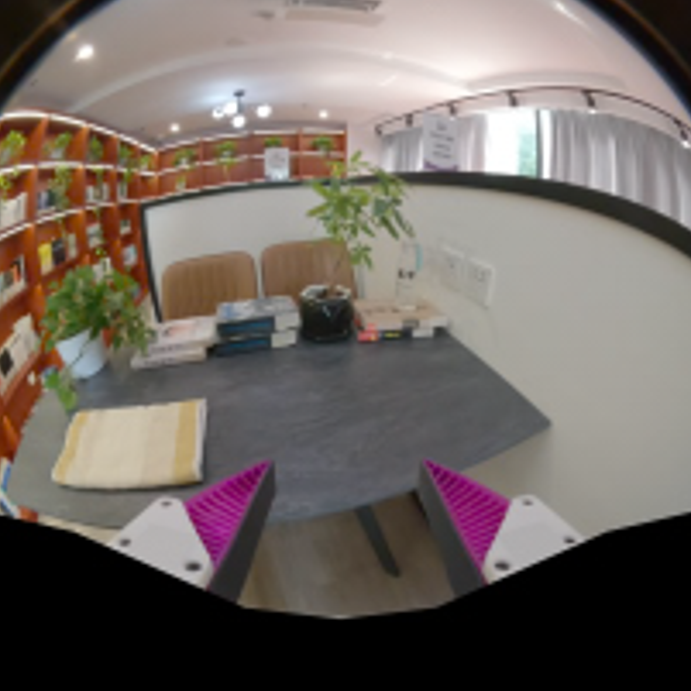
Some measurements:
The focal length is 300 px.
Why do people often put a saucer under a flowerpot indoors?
A saucer catches the extra water that drains out, so it doesn't wet the furniture or floor.
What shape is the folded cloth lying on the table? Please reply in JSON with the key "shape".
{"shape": "rectangular"}
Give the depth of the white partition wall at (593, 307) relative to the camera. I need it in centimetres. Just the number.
37.1
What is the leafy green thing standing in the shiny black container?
It is a potted plant.
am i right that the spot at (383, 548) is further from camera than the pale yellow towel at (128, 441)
Yes.
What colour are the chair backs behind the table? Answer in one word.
Brown
